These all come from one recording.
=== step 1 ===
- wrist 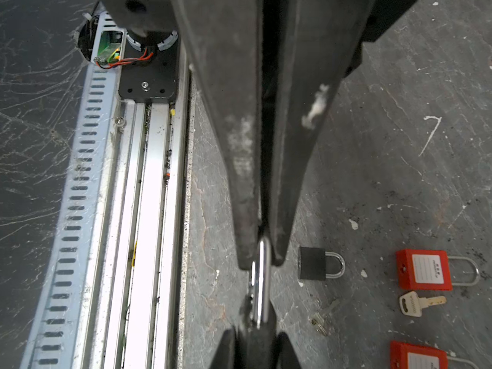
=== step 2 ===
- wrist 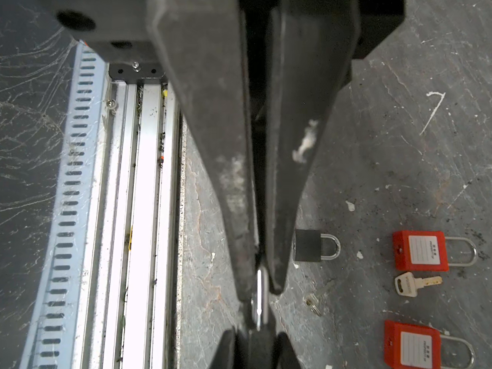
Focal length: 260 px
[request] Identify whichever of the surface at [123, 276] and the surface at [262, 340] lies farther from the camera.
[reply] The surface at [123, 276]
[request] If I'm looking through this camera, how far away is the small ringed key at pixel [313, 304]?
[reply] Approx. 26.2 cm
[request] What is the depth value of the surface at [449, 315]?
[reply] Approx. 26.1 cm
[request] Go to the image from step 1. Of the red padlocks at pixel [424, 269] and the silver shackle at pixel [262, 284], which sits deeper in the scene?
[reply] The red padlocks
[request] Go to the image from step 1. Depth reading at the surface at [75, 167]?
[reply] Approx. 30.8 cm
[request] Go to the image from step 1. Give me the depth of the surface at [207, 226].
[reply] Approx. 29.2 cm
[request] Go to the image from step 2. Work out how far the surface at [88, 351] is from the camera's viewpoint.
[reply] Approx. 25.4 cm
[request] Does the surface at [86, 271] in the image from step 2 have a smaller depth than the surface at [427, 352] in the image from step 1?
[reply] No
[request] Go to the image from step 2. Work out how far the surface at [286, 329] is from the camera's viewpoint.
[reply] Approx. 25.8 cm
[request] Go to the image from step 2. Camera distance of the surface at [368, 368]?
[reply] Approx. 24.8 cm
